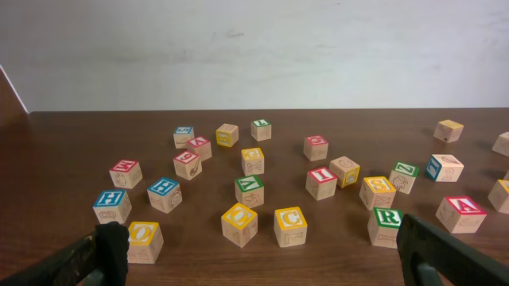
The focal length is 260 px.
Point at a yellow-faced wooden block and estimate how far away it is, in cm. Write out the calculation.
Location: (145, 234)
Edges: (144, 263), (147, 222)
Size in the image = √((147 - 144)² + (263 - 222)²) = 41 px
True size ≈ 4.2 cm
Distance from the camera = focal length × true size / size in the image = 260 × 4.2 / 41 = 26.6 cm
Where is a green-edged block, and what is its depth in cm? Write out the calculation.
Location: (248, 183)
Edges: (238, 186), (260, 180)
Size in the image = √((260 - 238)² + (186 - 180)²) = 23 px
True size ≈ 3.1 cm
Distance from the camera = focal length × true size / size in the image = 260 × 3.1 / 23 = 35.0 cm
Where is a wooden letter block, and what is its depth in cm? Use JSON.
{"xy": [460, 214], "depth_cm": 29.2}
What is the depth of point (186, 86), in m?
0.610
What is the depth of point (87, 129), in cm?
55.4
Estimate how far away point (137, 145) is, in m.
0.490
